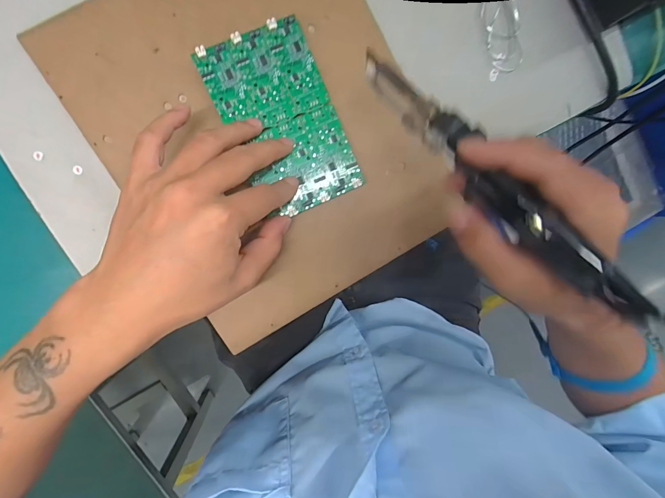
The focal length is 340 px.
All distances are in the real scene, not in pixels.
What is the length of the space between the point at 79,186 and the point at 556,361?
42.9cm

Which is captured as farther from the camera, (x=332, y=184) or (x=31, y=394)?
(x=332, y=184)

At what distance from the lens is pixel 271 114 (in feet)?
0.866

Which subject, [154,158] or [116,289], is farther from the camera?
[154,158]

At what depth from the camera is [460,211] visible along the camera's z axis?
199mm

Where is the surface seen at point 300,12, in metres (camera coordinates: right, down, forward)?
(-0.025, -0.184, 0.264)

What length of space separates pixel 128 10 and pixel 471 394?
0.425 m

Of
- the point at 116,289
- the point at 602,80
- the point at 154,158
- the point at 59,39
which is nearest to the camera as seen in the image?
the point at 116,289

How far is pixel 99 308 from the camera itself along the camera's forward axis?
0.192 metres

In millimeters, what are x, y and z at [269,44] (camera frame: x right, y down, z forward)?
(-47, -155, 257)

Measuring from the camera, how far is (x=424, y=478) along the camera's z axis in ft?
0.835

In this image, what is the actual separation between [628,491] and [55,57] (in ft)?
1.628

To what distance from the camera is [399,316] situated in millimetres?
445

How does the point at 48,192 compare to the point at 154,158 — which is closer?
the point at 154,158

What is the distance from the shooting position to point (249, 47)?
0.841ft

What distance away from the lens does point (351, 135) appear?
281 millimetres

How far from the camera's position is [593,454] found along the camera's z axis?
0.244m

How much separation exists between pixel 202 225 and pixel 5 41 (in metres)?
0.209

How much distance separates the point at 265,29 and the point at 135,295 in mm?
209

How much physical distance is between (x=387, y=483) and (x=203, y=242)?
0.222m

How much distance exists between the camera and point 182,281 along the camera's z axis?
0.195 metres

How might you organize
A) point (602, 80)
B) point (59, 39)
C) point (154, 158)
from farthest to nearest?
point (602, 80) > point (59, 39) > point (154, 158)

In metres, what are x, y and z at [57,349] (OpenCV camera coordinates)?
(-0.154, 0.056, 0.193)
